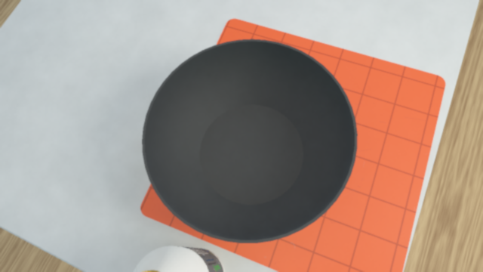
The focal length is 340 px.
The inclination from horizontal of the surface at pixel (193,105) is 50 degrees.
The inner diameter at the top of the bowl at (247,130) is 219 millimeters.
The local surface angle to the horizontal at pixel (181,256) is 62 degrees.
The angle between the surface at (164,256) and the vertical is 28 degrees.
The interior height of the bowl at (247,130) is 80 millimeters.
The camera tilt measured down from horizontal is 71 degrees.
